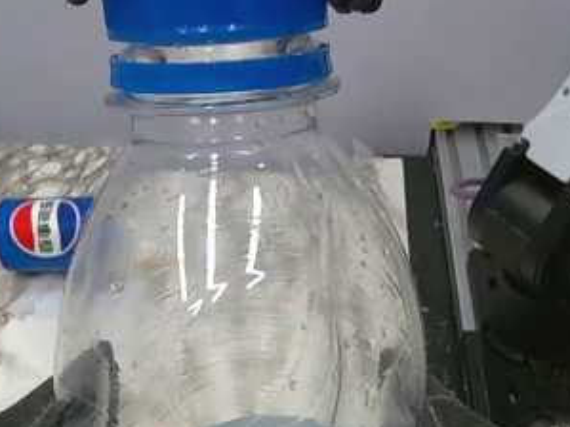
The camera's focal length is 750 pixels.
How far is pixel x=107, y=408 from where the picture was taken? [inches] 3.8 in
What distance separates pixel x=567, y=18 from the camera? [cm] 69.5 cm
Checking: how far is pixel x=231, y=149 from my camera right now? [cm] 9.6 cm
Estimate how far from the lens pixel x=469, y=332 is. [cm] 54.2 cm
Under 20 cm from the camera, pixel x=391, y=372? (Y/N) Y
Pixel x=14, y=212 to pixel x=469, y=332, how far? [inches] 13.9 in
